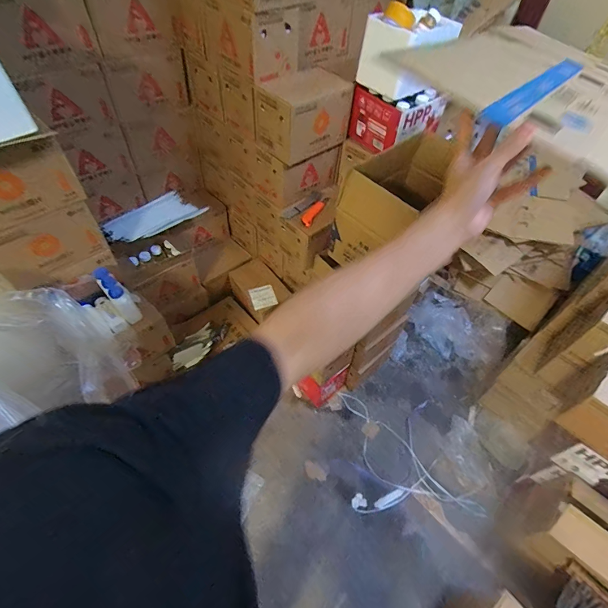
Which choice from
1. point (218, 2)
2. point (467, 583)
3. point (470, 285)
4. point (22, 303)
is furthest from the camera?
point (470, 285)

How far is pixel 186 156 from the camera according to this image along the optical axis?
4.695ft

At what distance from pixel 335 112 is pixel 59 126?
849 mm

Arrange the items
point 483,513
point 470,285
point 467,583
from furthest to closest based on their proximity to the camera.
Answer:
point 470,285 → point 483,513 → point 467,583

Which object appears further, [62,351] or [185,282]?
[185,282]

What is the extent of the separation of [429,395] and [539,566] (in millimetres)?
719

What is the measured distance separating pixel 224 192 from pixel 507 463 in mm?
1653

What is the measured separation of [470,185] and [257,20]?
863mm

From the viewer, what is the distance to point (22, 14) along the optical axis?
872 millimetres

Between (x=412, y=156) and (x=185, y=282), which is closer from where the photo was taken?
(x=412, y=156)

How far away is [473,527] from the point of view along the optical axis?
4.329 feet

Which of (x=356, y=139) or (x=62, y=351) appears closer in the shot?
(x=62, y=351)

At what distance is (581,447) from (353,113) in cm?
125.3

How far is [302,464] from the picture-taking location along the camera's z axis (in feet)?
4.524

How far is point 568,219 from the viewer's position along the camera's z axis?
1.582m

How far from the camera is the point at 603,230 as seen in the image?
1.700 metres

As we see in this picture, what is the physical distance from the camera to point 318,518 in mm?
1307

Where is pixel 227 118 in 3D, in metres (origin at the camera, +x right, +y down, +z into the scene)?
(-0.271, -0.668, 1.271)

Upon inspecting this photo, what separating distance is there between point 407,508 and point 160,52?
183.7 centimetres

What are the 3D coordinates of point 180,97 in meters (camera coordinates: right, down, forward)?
(-0.454, -0.764, 1.314)

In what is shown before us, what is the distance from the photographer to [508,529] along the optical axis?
1190 mm

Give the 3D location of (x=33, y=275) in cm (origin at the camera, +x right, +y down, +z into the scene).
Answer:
(-78.8, -8.2, 105.2)

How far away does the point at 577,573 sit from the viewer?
92.8cm
